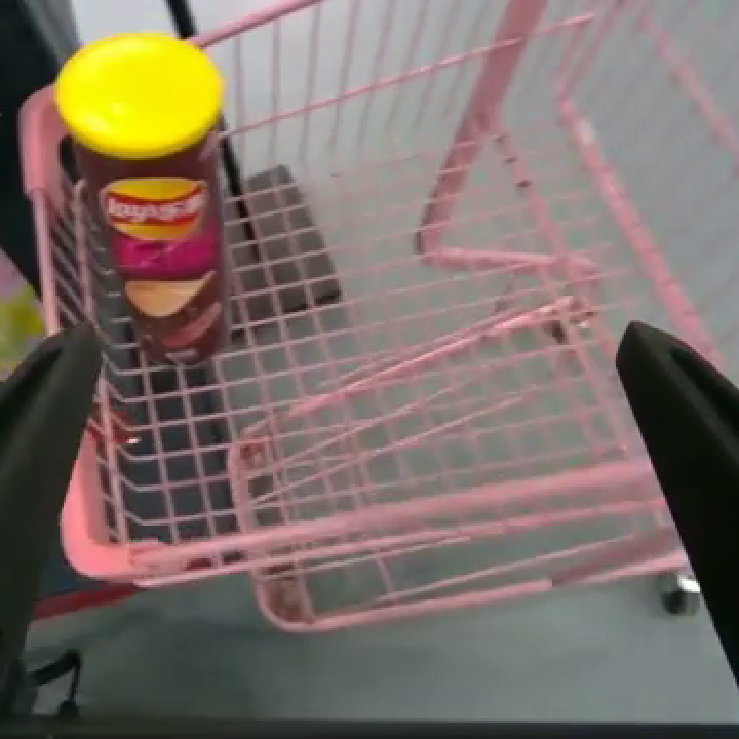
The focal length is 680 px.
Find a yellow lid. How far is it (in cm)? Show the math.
Location: (138, 85)
Opposite edges: (56, 96), (220, 96)
Size in pixels = 220 − 56 = 164 px
Physical size ≈ 6.9 cm
Distance = focal length × physical size ÷ size in pixels = 680 × 6.9 ÷ 164 = 28.6 cm
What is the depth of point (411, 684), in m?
0.892
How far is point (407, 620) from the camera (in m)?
0.930
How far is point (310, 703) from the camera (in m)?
0.905
